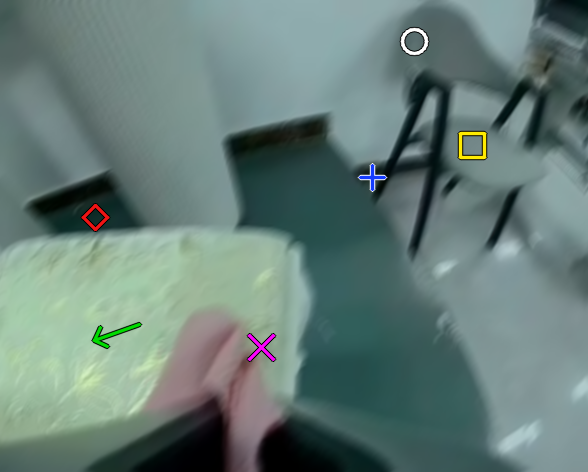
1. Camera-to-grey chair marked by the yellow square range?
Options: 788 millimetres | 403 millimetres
788 millimetres
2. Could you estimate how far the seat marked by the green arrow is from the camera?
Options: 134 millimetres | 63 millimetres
134 millimetres
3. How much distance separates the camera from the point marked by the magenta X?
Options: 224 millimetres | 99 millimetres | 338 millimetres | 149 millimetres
149 millimetres
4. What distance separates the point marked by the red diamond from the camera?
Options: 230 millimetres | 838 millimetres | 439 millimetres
838 millimetres
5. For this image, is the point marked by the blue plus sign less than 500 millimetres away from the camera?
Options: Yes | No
No
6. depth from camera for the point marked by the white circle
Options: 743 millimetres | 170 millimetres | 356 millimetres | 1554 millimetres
743 millimetres
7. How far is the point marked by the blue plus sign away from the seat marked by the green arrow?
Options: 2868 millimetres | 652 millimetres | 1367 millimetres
1367 millimetres
